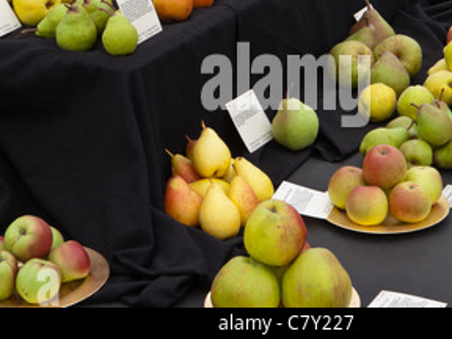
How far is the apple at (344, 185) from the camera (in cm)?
246.3
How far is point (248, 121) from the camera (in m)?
2.881
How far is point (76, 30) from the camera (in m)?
2.451
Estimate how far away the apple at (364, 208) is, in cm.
238.1
